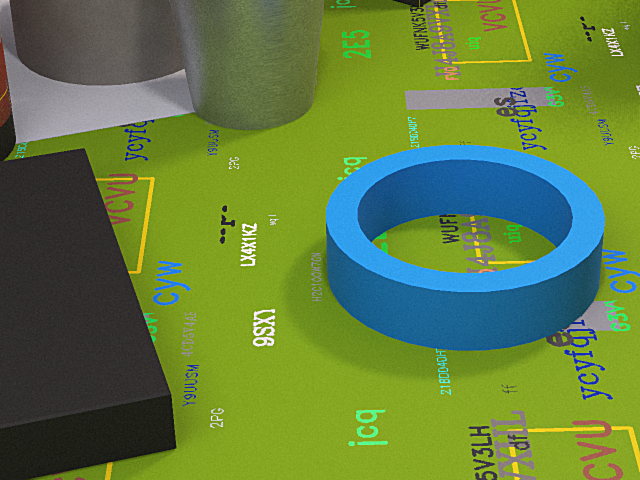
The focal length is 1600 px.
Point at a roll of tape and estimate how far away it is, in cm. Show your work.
Position in the image: (464, 297)
Edge pixels: (327, 248), (601, 248)
Apparent size = 601 - 327 = 274 px
True size ≈ 9.4 cm
Depth = focal length · true size / apparent size = 1600 · 9.4 / 274 = 54.9 cm
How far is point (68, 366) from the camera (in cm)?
49.8
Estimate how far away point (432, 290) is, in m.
0.53
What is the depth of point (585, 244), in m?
0.55
